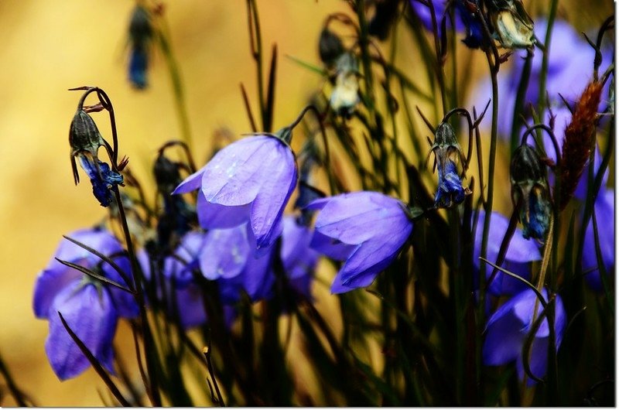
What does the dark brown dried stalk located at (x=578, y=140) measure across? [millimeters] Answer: Something like 5 mm.
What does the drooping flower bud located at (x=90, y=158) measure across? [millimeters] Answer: Something like 7 mm.
